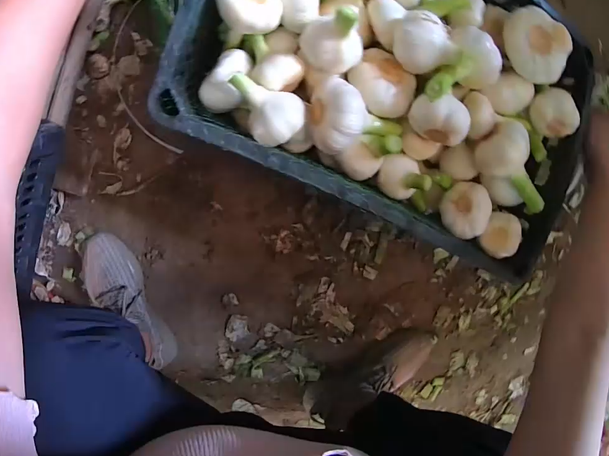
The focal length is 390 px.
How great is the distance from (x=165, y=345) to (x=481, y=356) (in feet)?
2.018

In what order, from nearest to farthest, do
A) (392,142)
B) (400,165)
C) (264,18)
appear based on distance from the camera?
(264,18) < (392,142) < (400,165)

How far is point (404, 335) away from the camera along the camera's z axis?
0.653 metres

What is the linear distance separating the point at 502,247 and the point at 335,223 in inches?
10.37

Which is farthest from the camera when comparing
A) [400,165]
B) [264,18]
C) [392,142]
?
[400,165]

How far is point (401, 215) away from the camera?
340 millimetres

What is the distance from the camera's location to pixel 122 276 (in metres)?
0.517

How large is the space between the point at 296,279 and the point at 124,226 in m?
0.280

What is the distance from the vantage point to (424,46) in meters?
0.297

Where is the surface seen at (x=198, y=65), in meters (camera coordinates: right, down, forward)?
(-0.096, -0.156, 0.334)

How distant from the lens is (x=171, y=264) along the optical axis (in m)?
0.563

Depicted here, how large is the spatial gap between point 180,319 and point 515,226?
512 millimetres

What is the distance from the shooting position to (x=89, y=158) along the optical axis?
465 mm

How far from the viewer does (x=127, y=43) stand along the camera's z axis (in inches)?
18.24

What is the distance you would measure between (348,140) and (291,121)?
51mm

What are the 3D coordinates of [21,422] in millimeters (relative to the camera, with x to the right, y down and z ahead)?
(-109, 85, 111)

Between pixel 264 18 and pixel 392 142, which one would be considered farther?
pixel 392 142

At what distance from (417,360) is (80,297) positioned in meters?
0.603

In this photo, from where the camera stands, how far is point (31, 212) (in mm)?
397

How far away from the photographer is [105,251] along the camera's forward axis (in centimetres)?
51.6

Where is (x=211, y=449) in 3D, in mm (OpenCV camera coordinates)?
(-55, 155, 229)
